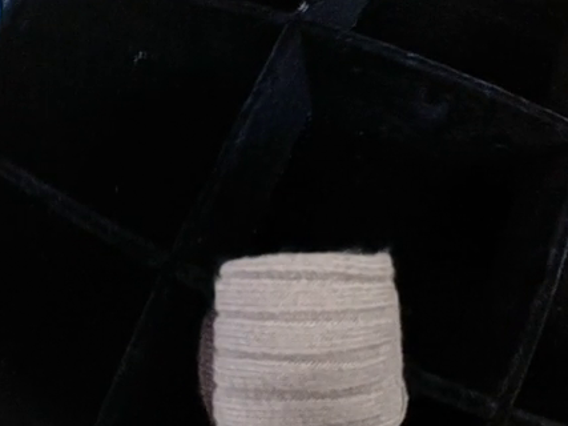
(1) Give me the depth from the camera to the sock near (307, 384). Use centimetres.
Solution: About 6.7 cm.
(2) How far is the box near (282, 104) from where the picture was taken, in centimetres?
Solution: About 13.6 cm.
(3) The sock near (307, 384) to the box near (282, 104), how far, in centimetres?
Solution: About 9.0 cm.
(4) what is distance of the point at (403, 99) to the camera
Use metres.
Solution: About 0.133 m.
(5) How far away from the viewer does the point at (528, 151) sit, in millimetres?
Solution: About 122 mm.
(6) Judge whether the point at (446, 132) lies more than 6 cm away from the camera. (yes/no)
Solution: Yes.
